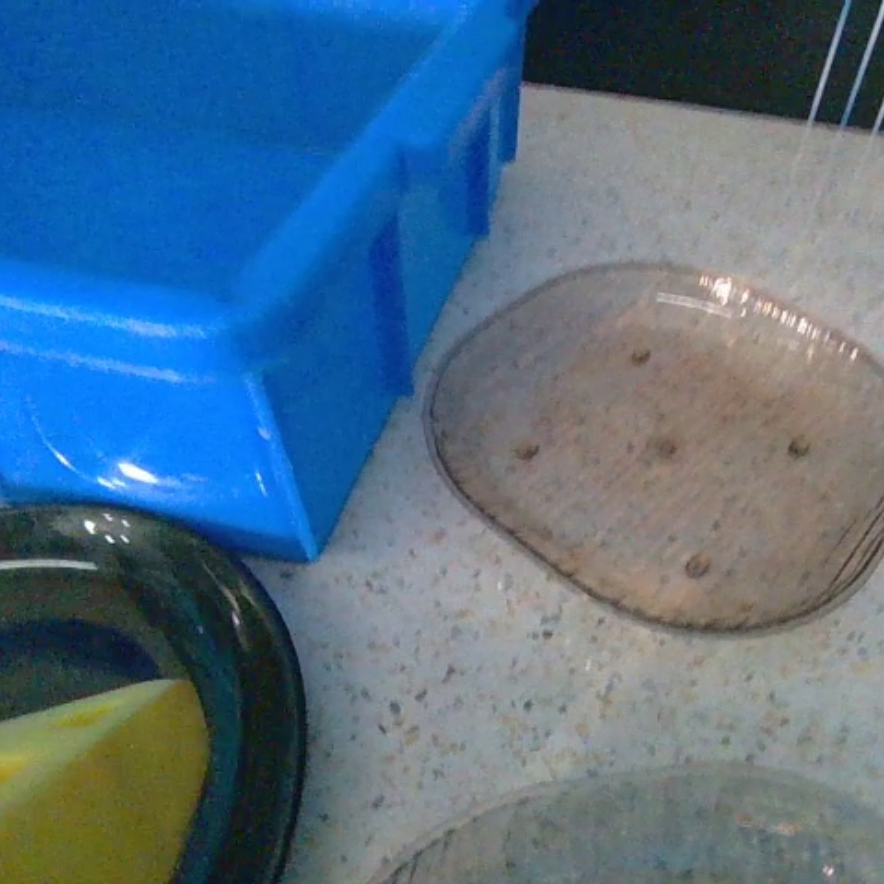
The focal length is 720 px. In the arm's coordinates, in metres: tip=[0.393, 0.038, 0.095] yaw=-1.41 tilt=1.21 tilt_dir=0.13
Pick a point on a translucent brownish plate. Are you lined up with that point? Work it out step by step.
Translucent brownish plate: at (676, 442)
Spot straight below the gripper: (532, 877)
Gap right in the image ≈ 0.046 m
Gap up in the image ≈ 0.129 m
Image right, in the arm's axes = (cos(yaw), sin(yaw)) = (cos(-1.41), sin(-1.41)) = (0.160, -0.987)
Image up, in the arm's axes = (-sin(yaw), cos(yaw)) = (0.987, 0.160)
Move = gap right × image right + gap up × image up = 0.046 × (0.160, -0.987) + 0.129 × (0.987, 0.160) = (0.135, -0.025) m
New position = tip + move = (0.393, 0.038) + (0.135, -0.025) = (0.528, 0.013) m
Distance to move = √(0.135² + (-0.025)²) = 0.137 m
Lined up (within 0.02 m)? 0.137 ≥ 0.02, so no
